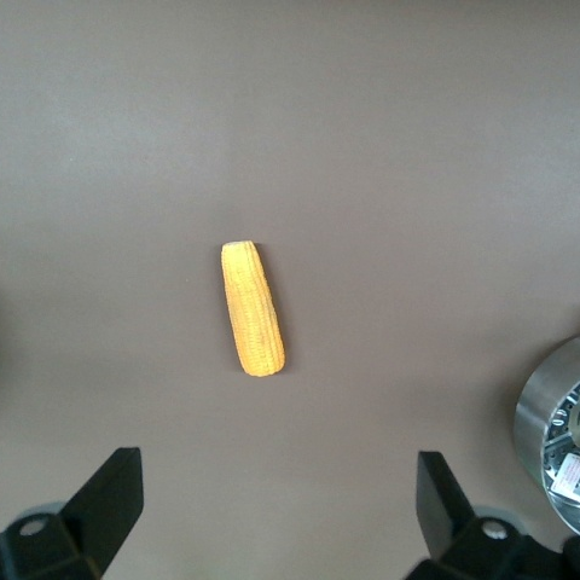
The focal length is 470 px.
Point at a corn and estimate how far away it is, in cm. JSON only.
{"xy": [253, 308], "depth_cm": 51.0}
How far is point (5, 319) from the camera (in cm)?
56.2
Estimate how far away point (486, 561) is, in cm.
9.4
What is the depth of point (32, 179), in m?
0.534
